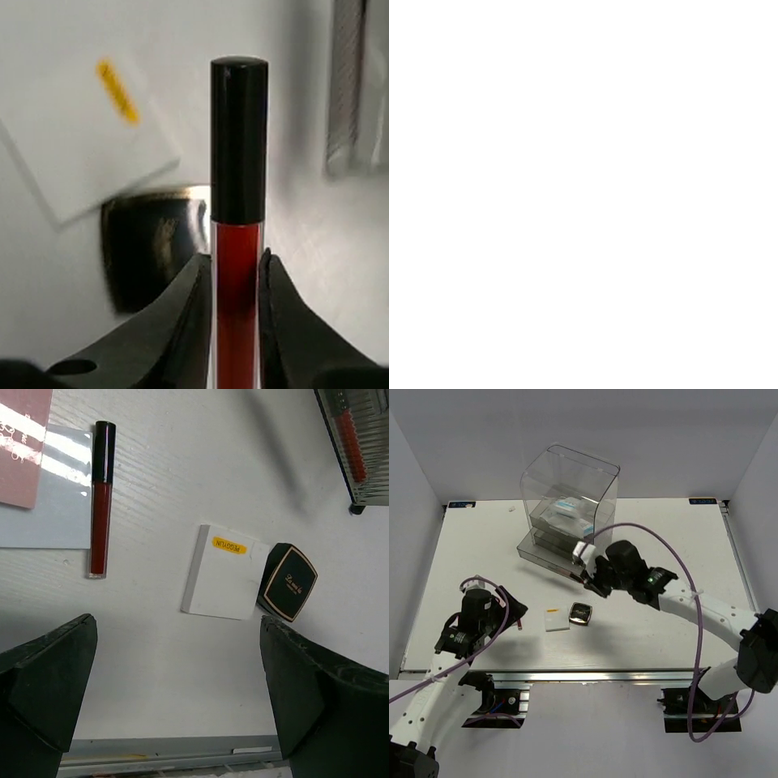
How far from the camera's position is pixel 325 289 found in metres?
0.313

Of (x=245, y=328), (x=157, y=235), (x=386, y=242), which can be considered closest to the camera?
(x=245, y=328)

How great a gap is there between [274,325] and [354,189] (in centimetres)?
24.3

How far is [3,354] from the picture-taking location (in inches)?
12.02

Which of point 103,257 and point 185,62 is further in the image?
point 185,62

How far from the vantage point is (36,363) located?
1.001 feet

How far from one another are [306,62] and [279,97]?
0.028 m

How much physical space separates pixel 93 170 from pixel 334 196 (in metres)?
0.139

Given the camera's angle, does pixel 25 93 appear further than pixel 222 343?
Yes

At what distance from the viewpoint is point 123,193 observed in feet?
1.005

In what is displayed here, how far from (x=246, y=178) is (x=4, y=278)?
0.221 metres

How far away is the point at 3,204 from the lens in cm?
31.4

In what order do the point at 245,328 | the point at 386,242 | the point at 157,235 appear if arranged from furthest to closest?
the point at 386,242 → the point at 157,235 → the point at 245,328

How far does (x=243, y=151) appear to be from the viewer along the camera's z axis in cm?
12.5

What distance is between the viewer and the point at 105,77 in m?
0.312

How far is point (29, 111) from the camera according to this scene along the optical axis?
0.311 metres

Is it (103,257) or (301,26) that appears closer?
(103,257)

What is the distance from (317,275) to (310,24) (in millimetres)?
153

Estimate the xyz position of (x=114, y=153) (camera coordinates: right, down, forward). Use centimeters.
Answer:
(-4.3, -2.2, 30.7)

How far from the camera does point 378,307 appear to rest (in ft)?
1.025

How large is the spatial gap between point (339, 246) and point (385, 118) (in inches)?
3.32

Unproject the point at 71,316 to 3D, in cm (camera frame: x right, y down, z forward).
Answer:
(-6.7, 6.7, 30.8)

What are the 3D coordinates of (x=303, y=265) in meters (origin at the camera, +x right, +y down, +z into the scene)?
(0.064, 0.042, 0.314)
